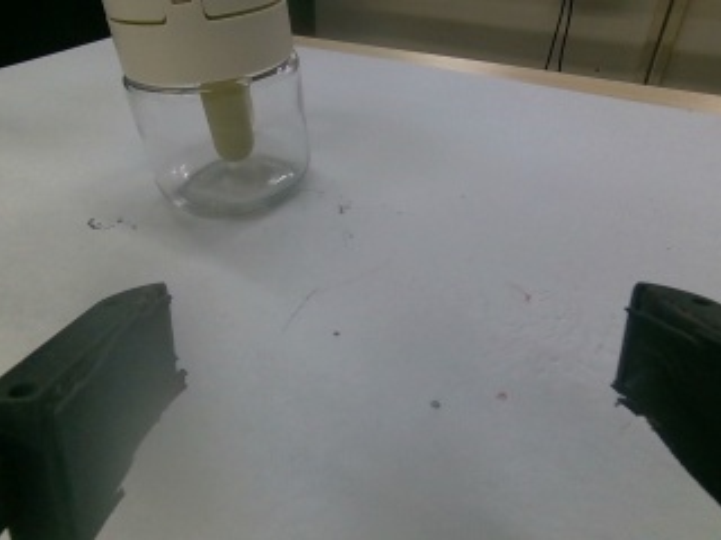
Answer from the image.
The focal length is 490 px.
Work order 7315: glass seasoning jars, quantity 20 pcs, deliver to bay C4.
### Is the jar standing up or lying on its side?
The jar is standing upright on the table.

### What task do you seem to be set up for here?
Probably picking up the glass jar

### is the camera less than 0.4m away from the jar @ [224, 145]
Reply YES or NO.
YES

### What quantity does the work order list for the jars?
20 pcs

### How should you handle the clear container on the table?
Grip gently and keep it upright

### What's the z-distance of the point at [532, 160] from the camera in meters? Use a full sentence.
The range from the camera to the point at [532, 160] is 0.285m.

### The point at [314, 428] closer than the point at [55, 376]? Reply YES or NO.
NO

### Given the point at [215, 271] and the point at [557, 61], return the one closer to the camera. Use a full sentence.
Of the point at [215, 271] and the point at [557, 61], the lower depth value goes to the point at [215, 271].

